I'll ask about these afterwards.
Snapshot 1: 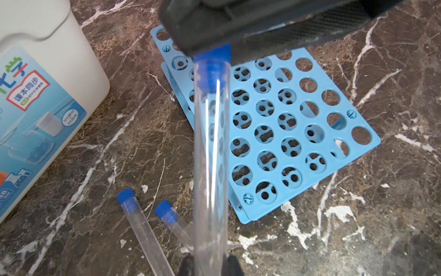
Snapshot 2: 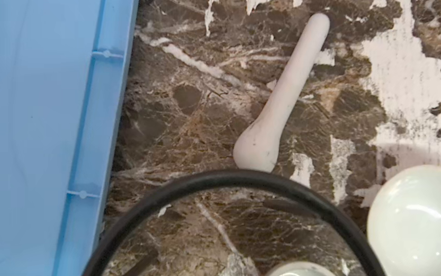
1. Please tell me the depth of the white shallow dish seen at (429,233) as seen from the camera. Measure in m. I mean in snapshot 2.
~0.185 m.
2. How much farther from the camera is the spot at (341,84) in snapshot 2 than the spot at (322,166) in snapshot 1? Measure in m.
0.035 m.
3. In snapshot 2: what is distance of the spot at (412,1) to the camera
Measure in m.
~0.219 m.
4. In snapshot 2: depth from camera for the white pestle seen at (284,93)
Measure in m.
~0.197 m.
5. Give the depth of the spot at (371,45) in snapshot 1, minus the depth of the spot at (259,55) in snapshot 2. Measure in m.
0.083 m.
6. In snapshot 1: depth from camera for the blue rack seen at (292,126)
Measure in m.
~0.207 m.
